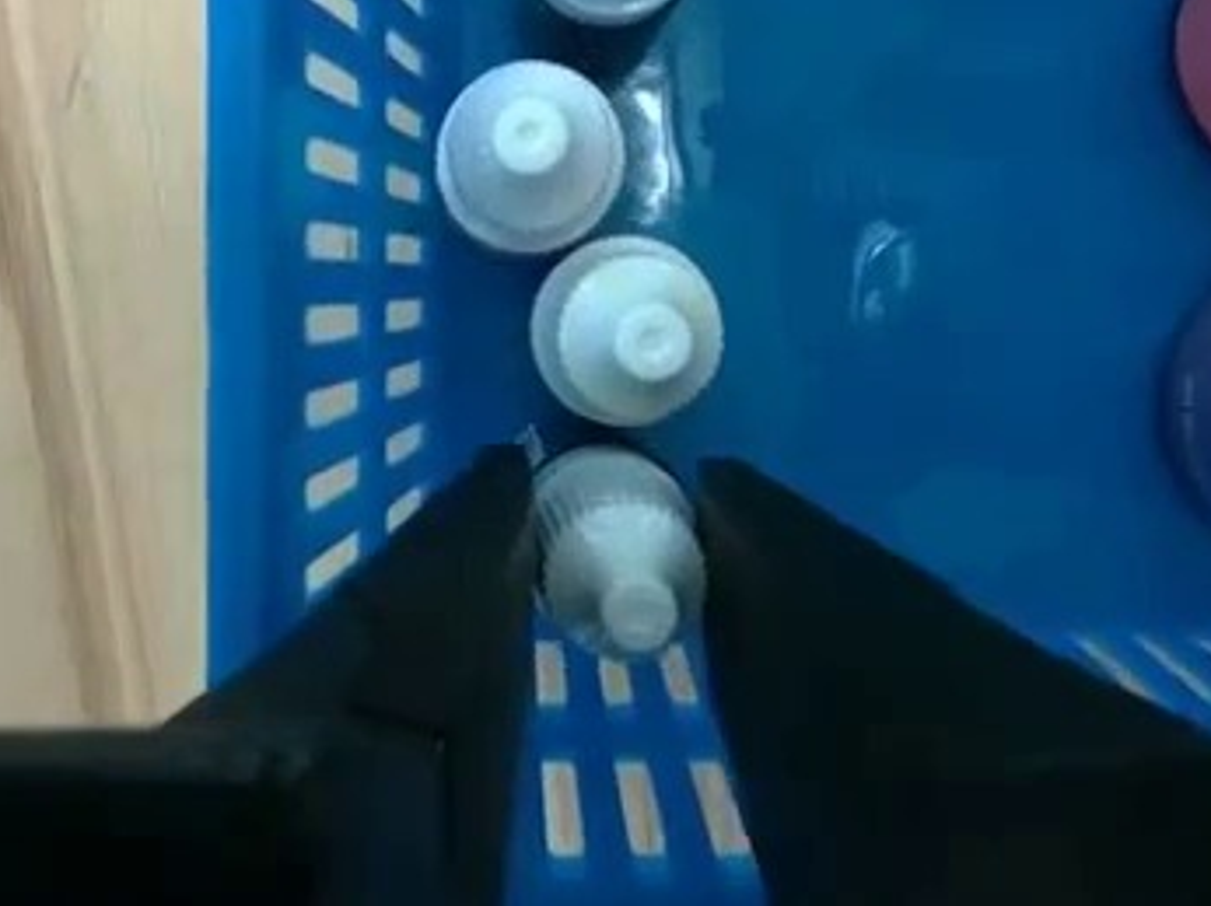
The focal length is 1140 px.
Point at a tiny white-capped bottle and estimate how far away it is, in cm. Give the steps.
Location: (621, 554)
Edge pixels: (616, 451), (626, 657)
Size in the image = √((626 − 616)² + (657 − 451)²) = 206 px
Real size ≈ 1.7 cm
Depth = focal length × real size ÷ size in the image = 1140 × 1.7 ÷ 206 = 9.4 cm
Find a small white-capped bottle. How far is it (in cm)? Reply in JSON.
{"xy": [628, 330], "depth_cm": 9.5}
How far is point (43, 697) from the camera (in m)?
0.14
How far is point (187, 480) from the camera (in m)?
0.14
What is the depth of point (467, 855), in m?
0.07
